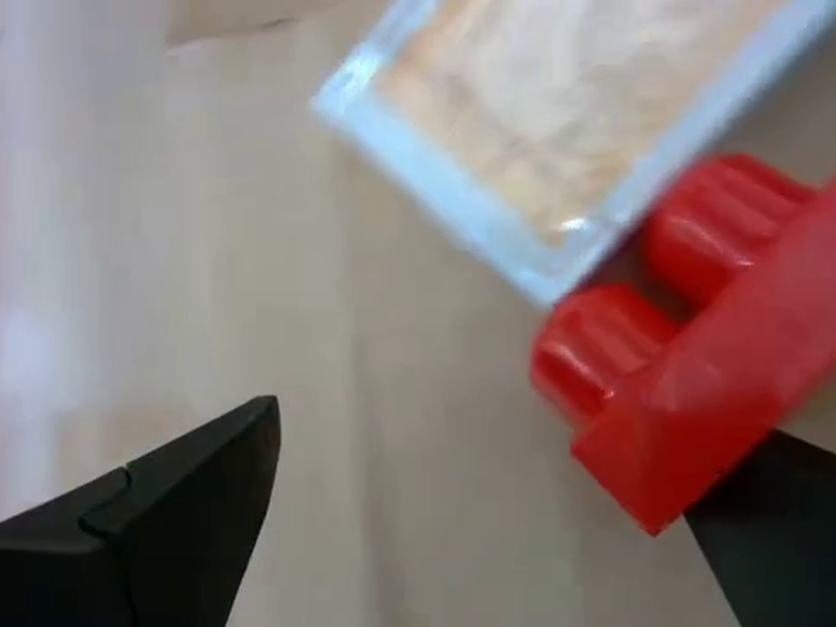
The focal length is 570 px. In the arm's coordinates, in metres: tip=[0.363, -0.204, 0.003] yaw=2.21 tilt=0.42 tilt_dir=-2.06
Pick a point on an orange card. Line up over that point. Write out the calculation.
Orange card: pixel (573, 121)
Spot straight below the gripper: (481, 406)
Gap right in the picture: about 0.020 m
Gap up in the picture: about 0.056 m
Picture right, in the arm's axes = (cos(yaw), sin(yaw)) = (cos(2.21), sin(2.21)) = (-0.597, 0.803)
Picture up, in the arm's axes = (-sin(yaw), cos(yaw)) = (-0.803, -0.597)
Move = gap right * picture right + gap up * picture up = 0.020 * (-0.597, 0.803) + 0.056 * (-0.803, -0.597) = (-0.057, -0.017) m
New position = tip + move = (0.363, -0.204) + (-0.057, -0.017) = (0.306, -0.221) m
Length of the move = sqrt((-0.057)^2 + (-0.017)^2) = 0.059 m
Lined up to begin with (within 0.02 m)? 0.059 >= 0.02, so no
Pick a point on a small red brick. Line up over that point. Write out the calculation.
Small red brick: pixel (730, 349)
Spot straight below the gripper: (481, 406)
Gap right in the picture: about 0.038 m
Gap up in the picture: about 0.014 m
Picture right, in the arm's axes = (cos(yaw), sin(yaw)) = (cos(2.21), sin(2.21)) = (-0.597, 0.803)
Picture up, in the arm's axes = (-sin(yaw), cos(yaw)) = (-0.803, -0.597)
Move = gap right * picture right + gap up * picture up = 0.038 * (-0.597, 0.803) + 0.014 * (-0.803, -0.597) = (-0.034, 0.022) m
New position = tip + move = (0.363, -0.204) + (-0.034, 0.022) = (0.329, -0.182) m
Length of the move = sqrt((-0.034)^2 + 0.022^2) = 0.040 m
Lined up to begin with (within 0.02 m)? 0.040 >= 0.02, so no
